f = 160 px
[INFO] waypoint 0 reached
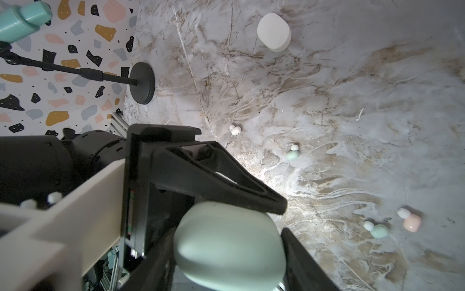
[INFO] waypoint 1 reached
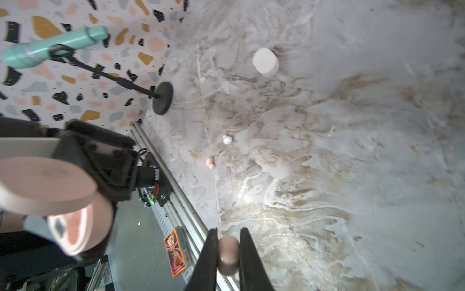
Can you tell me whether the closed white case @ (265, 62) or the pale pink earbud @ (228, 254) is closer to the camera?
The pale pink earbud is the nearer one.
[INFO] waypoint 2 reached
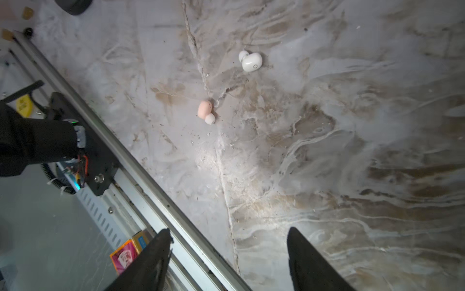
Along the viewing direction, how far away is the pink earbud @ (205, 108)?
It's roughly 19 centimetres from the lens.
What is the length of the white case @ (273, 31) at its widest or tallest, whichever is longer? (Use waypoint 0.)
Roughly 6 centimetres.
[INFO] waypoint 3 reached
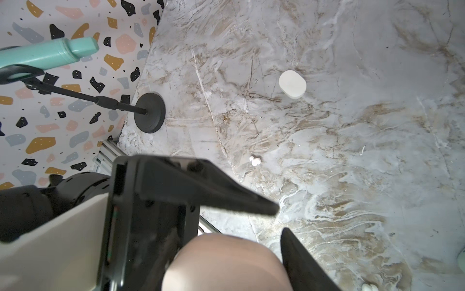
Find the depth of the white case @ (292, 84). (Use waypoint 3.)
It's roughly 33 centimetres from the lens.
